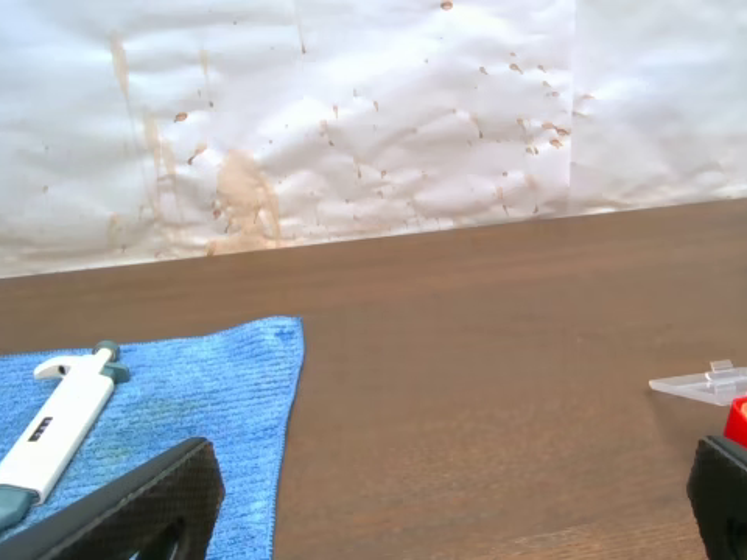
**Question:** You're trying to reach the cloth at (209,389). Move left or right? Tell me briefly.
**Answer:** With respect to the fingers, the cloth at (209,389) is located on the left.

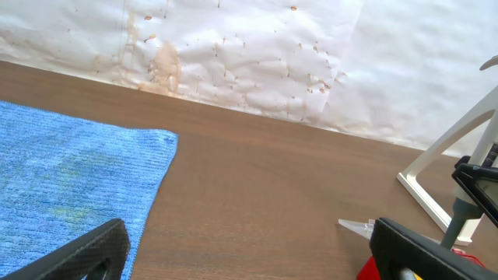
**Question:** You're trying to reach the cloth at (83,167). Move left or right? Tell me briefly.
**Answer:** With respect to the fingers, the cloth at (83,167) is located on the left.

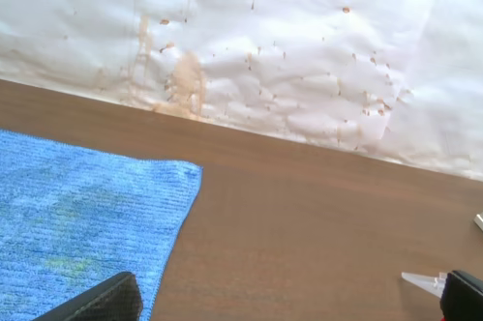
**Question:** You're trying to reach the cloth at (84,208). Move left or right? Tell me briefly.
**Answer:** With respect to the fingers, the cloth at (84,208) is located on the left.

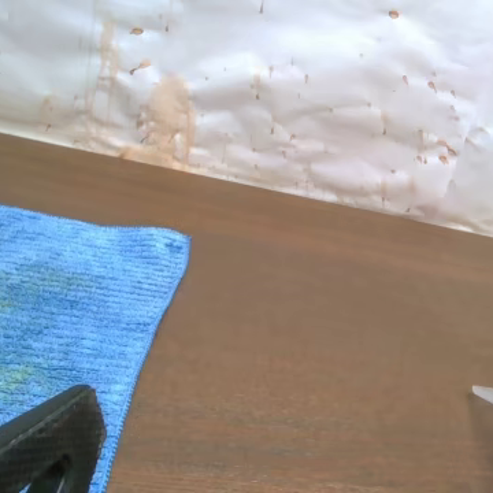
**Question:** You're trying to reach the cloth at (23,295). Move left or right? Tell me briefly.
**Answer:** With respect to the fingers, the cloth at (23,295) is located on the left.

